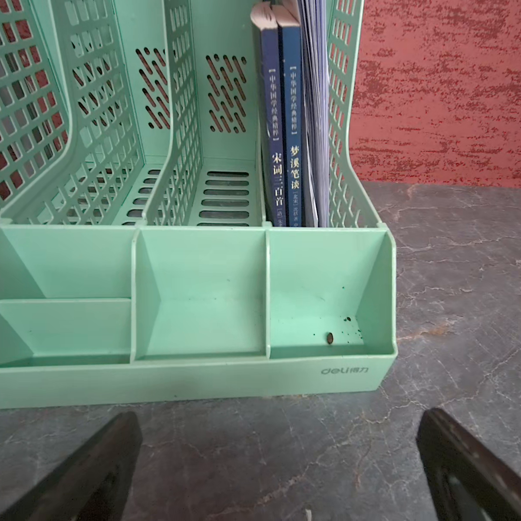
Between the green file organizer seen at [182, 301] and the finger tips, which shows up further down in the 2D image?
The finger tips.
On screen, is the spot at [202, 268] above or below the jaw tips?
Above.
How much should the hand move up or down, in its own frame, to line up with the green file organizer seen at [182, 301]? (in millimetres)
35 mm down.
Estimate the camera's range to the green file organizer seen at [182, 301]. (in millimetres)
214 mm.
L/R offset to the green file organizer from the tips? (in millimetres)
71 mm to the left.
